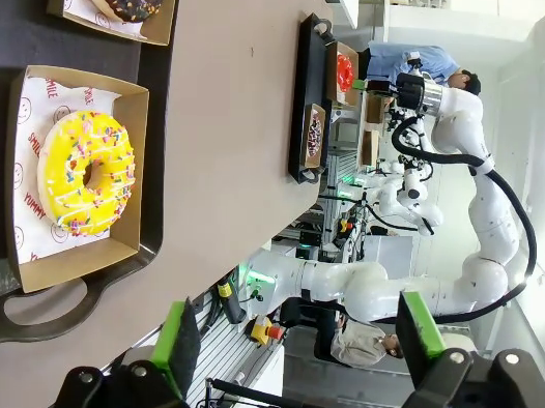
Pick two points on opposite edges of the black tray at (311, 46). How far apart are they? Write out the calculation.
Actual span ≈ 40.4 cm
Edge pixels: (306, 181), (319, 19)
Apparent span = √((319 - 306)² + (181 - 19)²) = 163 px
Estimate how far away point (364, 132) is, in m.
2.60
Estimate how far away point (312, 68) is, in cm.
85.5
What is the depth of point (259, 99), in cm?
65.9
